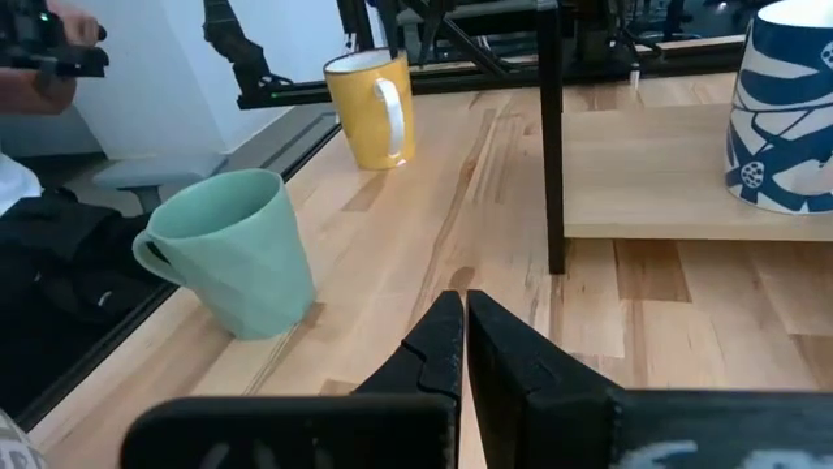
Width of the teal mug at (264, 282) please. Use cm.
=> Just about 12.0 centimeters.
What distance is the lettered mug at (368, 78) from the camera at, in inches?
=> The camera is 16.7 inches from the lettered mug at (368, 78).
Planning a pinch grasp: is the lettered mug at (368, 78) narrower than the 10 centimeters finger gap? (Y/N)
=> Y
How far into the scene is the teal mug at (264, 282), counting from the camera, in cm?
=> The camera is 27.9 centimeters from the teal mug at (264, 282).
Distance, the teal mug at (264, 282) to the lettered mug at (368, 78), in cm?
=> That's roughly 24.4 centimeters.
